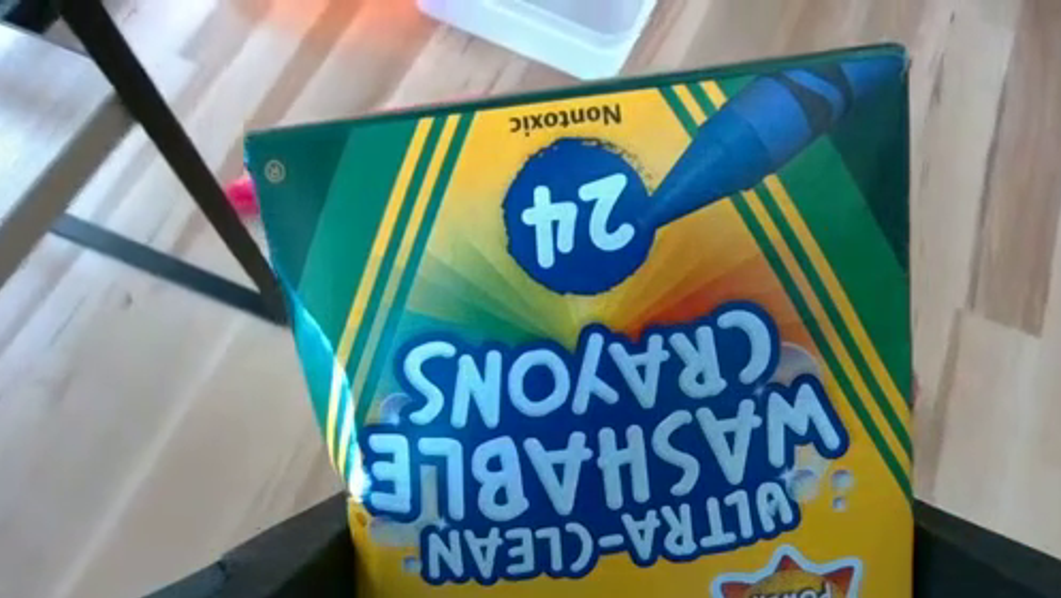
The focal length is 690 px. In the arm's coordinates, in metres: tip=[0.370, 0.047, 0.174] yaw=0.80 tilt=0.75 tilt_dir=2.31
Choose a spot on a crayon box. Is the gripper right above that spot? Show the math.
Crayon box: at (594, 263)
Spot straight below the gripper: (636, 512)
Offset right in the picture: about -0.010 m
Offset up in the picture: about 0.016 m
Picture right, in the arm's axes = (cos(yaw), sin(yaw)) = (cos(0.80), sin(0.80)) = (0.697, 0.717)
Picture up, in the arm's axes = (-sin(yaw), cos(yaw)) = (-0.717, 0.697)
Move = offset right * picture right + offset up * picture up = -0.010 * (0.697, 0.717) + 0.016 * (-0.717, 0.697) = (-0.018, 0.004) m
New position = tip + move = (0.370, 0.047) + (-0.018, 0.004) = (0.352, 0.051) m
Distance to move = sqrt((-0.018)^2 + 0.004^2) = 0.018 m
Lined up (within 0.02 m)? 0.018 < 0.02, so yes
